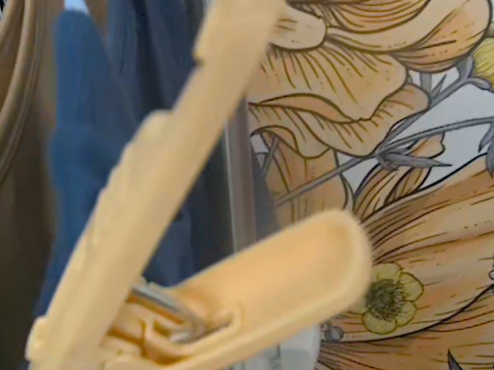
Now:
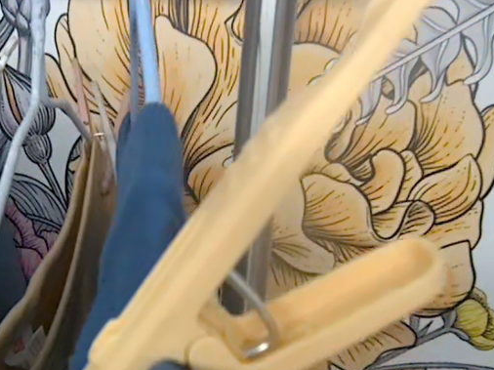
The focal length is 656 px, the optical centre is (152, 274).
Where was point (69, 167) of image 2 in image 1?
out of view
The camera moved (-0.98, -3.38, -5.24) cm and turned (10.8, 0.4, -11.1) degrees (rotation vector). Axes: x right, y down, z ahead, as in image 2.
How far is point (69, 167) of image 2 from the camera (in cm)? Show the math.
In image 1: out of view, so can't triangulate
Depth by eye: about 52.0 cm
